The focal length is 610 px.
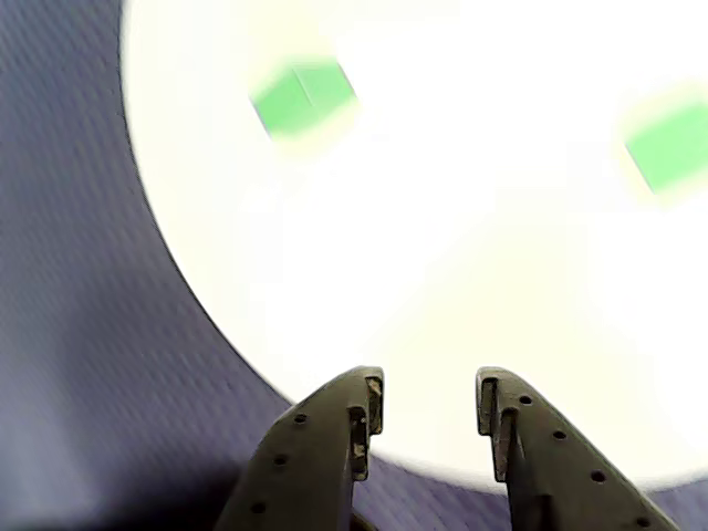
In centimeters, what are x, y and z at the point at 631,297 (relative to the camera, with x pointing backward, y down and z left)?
(-16.3, 1.0, -6.7)

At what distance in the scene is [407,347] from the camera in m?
0.21

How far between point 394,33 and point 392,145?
3.8cm

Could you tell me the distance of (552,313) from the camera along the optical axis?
178mm

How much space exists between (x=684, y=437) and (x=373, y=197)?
0.426 feet

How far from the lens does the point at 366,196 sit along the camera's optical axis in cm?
20.6

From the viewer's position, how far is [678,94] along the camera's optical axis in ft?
0.46

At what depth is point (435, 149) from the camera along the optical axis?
18.8cm

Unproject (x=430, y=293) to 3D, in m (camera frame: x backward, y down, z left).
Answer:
(-0.200, 0.010, -0.011)

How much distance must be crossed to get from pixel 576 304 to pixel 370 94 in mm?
95

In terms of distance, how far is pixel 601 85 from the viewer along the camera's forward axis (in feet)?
0.50

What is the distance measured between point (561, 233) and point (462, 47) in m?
0.06

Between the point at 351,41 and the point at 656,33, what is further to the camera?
the point at 351,41

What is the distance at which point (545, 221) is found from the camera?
6.83 inches

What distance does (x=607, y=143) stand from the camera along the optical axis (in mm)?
157

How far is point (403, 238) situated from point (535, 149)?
0.06m

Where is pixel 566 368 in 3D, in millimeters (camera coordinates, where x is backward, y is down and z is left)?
(-178, 33, -52)

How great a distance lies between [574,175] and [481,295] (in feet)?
0.16

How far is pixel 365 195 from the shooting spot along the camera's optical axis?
206 mm
